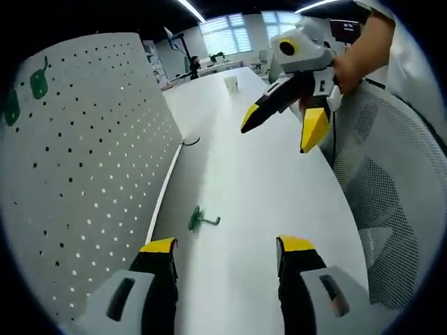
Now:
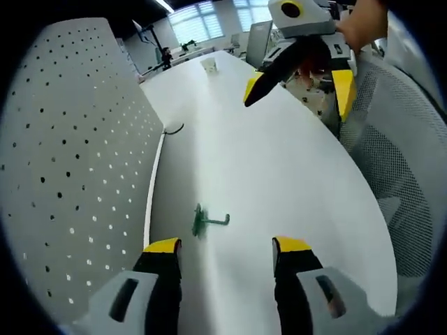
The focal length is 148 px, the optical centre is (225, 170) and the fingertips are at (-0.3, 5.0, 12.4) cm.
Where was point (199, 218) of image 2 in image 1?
[196, 217]
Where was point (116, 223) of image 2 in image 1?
[125, 220]
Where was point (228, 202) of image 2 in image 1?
[222, 207]
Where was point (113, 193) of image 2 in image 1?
[128, 195]
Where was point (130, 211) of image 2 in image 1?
[138, 214]
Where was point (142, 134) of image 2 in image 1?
[155, 141]
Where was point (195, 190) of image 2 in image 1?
[198, 195]
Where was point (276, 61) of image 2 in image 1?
[271, 95]
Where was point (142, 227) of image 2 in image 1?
[147, 226]
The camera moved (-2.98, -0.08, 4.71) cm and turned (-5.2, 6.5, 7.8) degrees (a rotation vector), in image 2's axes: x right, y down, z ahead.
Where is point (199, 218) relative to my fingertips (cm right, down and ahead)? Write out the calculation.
Match in image 1: (196, 217)
Lens distortion: small
With the camera's turn undone = (196, 217) rotated by (5.2, -6.5, -7.8) degrees = (185, 208)
Shift in x = 185 - 199 = -14 px
Pixels from centre = 185 - 225 = -40 px
Depth = (focal length * move right - pixels from centre * move ahead) / shift = (148 * (-2.98) - (-40) * 4.71) / (-14) = (-441.04 - (-188.4)) / (-14) = -252.64 / (-14) = 18.0 cm
Right of the camera ~ -3.3 cm
Down from the camera ~ 6.2 cm
From the fingertips = (right, down, depth) - fingertips = (-3.3, 6.2, 18.0) - (-0.3, 5.0, 12.4) = (-3.0, 1.2, 5.6) cm
Between the fingers? no
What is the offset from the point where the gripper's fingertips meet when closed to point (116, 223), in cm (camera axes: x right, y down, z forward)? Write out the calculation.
Match in image 1: (125, 220)
Lens distortion: too large to triangulate
Estimated depth ~ 14.1 cm
Right of the camera ~ -13.9 cm
Down from the camera ~ 6.8 cm
From the fingertips = (right, down, depth) - fingertips = (-13.9, 6.8, 14.1) - (-0.3, 5.0, 12.4) = (-13.6, 1.8, 1.7) cm
Between the fingers? no
